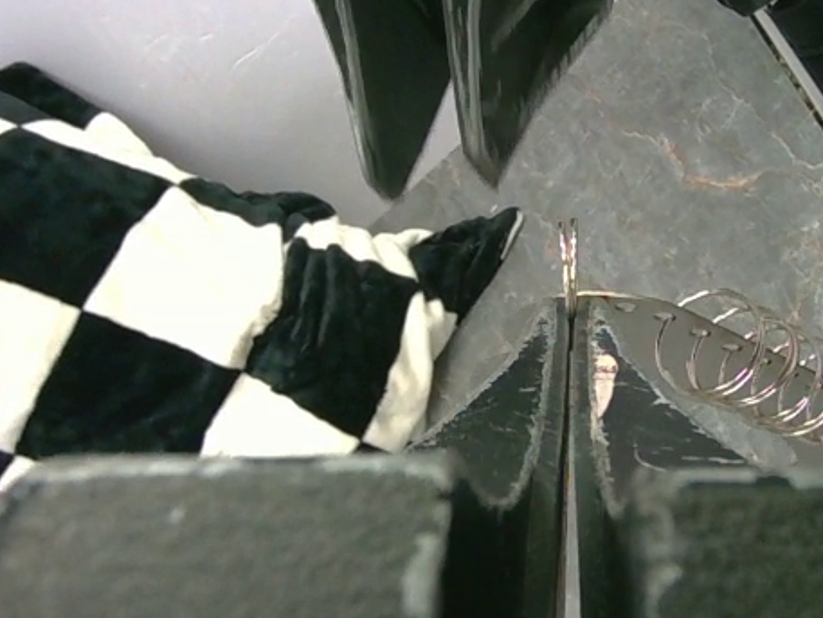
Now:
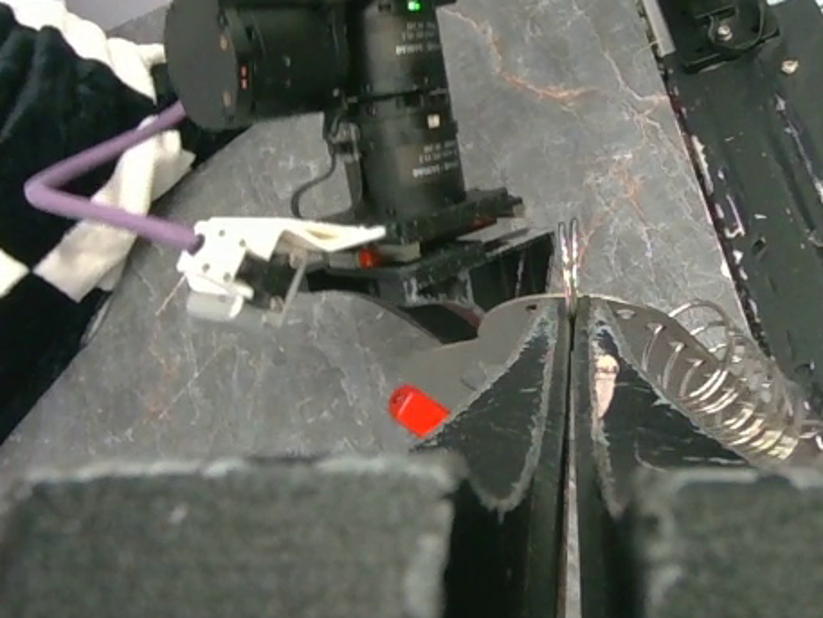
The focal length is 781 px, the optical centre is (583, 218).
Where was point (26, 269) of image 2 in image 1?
[357, 440]
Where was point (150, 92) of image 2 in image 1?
[411, 273]
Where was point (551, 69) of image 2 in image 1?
[727, 161]
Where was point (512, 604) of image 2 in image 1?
on the gripper
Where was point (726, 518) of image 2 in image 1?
on the gripper
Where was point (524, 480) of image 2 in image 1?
on the gripper
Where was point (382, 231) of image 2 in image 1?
hidden
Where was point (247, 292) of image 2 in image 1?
hidden
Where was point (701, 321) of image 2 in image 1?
out of view
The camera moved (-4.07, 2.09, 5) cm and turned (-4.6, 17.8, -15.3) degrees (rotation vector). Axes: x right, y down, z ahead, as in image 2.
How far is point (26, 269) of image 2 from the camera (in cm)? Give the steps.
Same point in image 1: (357, 440)
Lens distortion: small
Without the rotation = (357, 440) rotated by (4.6, -17.8, 15.3) degrees = (14, 293)
Disparity in y = 293 - 269 = 24 px
Pixels from centre = 293 - 218 = 75 px
Depth = (focal length * move down - pixels from centre * move ahead) / disparity = (781 * 2.09 - 75 * 5) / 24 = (1632.29 - 375) / 24 = 1257.29 / 24 = 52.4 cm
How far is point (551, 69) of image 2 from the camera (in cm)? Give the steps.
Same point in image 1: (727, 161)
Lens distortion: small
Without the rotation = (727, 161) rotated by (4.6, -17.8, 15.3) degrees = (504, 106)
Disparity in x = 504 - 551 = -47 px
Pixels from centre = 504 - 583 = -79 px
Depth = (focal length * move right - pixels from centre * move ahead) / disparity = (781 * (-4.07) - (-79) * 5) / (-47) = (-3178.67 - (-395)) / (-47) = -2783.67 / (-47) = 59.2 cm
